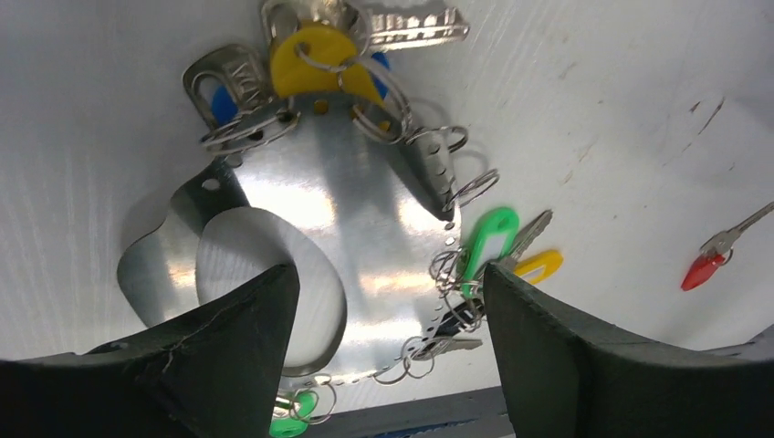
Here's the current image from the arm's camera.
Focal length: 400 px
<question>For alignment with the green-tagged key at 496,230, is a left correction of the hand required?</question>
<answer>No</answer>
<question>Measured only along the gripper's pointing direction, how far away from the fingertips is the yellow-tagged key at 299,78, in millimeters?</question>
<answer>The yellow-tagged key at 299,78 is 9 mm ahead.</answer>
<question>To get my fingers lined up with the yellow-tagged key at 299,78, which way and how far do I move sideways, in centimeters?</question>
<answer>Best guess: 2.2 cm left.</answer>
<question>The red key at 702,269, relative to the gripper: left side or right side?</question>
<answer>I'd say right.</answer>
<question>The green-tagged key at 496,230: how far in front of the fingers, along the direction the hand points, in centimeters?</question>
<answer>2.7 cm from the fingertips.</answer>
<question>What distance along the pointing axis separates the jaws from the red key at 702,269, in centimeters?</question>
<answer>That'd be 7.9 cm.</answer>
